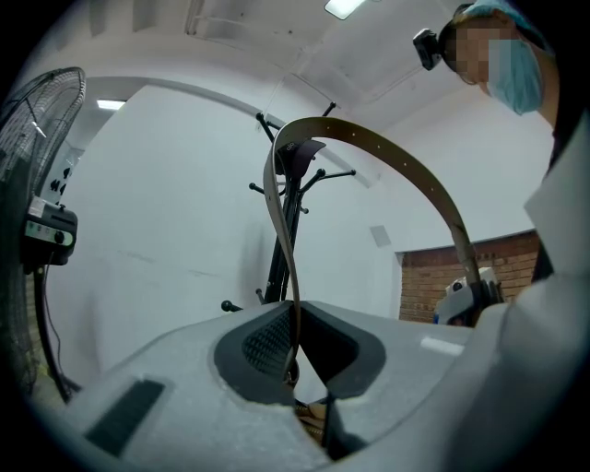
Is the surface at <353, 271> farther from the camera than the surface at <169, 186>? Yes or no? yes
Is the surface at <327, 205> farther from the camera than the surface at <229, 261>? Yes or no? yes
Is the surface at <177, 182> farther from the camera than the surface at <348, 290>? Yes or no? no
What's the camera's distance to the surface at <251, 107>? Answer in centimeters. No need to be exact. ~76 centimeters
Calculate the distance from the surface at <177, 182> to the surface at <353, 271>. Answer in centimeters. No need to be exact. ~129 centimeters
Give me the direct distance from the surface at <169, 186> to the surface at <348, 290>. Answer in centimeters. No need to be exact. ~131 centimeters
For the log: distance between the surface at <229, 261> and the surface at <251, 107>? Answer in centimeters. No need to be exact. ~104 centimeters
